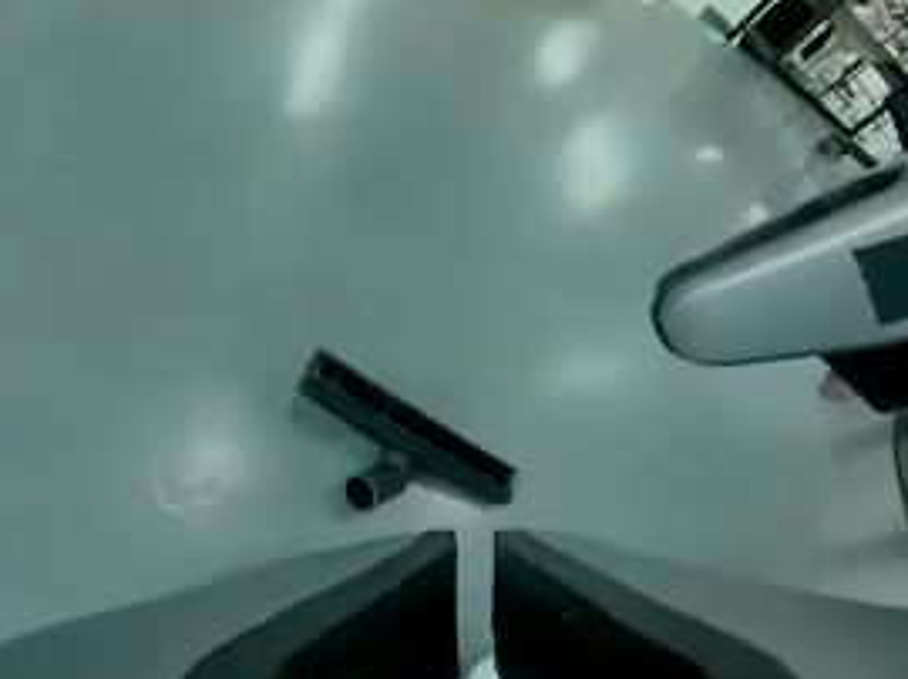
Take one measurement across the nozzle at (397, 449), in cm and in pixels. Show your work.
Real size ~ 11.5 cm
Opposite edges: (360, 510), (422, 410)
Size in the image = sqrt((422 - 360)**2 + (510 - 410)**2) = 118 px
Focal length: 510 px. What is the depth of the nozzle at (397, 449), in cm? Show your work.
Distance from the camera = focal length * real size / size in the image = 510 * 11.5 / 118 = 49.7 cm
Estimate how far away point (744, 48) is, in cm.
259.4
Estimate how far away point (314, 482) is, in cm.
45.5
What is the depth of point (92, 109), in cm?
53.2
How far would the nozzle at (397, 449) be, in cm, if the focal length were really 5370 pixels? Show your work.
Distance from the camera = focal length * real size / size in the image = 5370 * 11.5 / 118 = 523.3 cm
